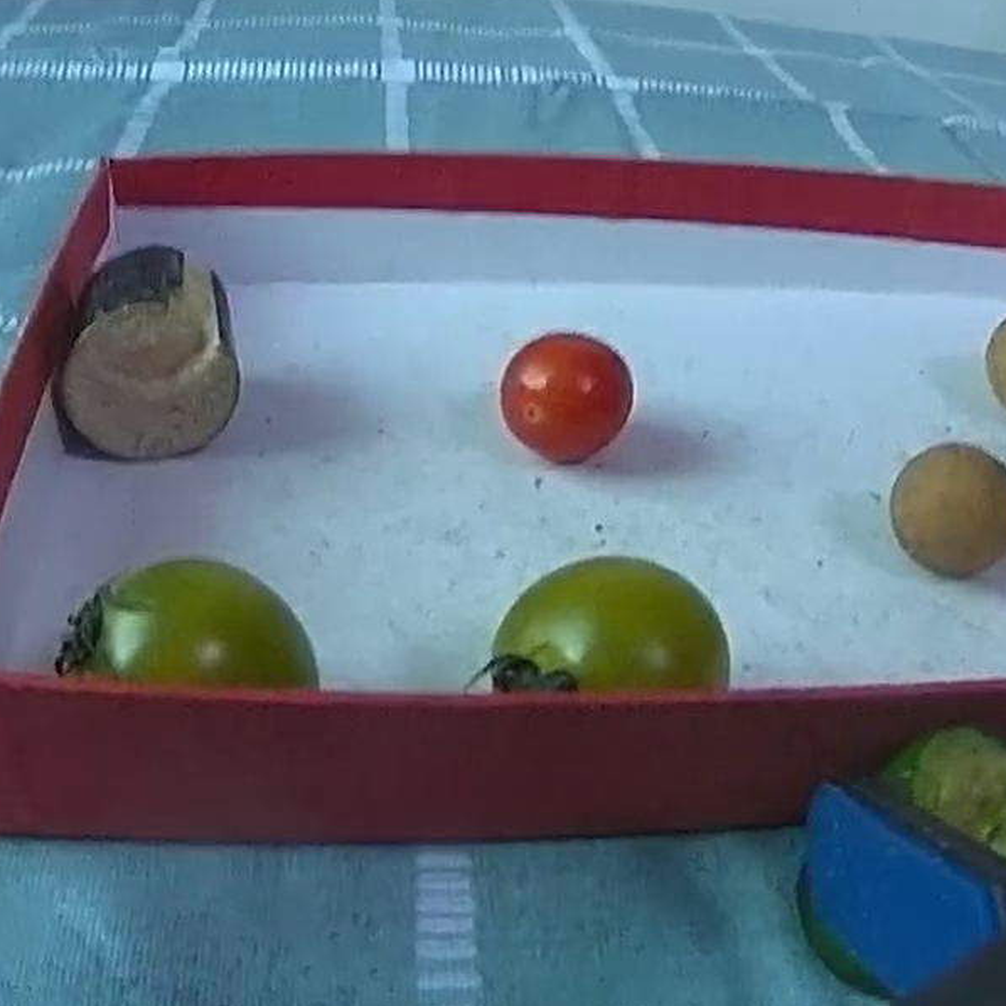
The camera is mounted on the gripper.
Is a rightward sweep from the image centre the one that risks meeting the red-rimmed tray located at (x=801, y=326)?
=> yes
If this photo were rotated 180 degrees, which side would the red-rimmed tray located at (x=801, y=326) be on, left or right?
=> left
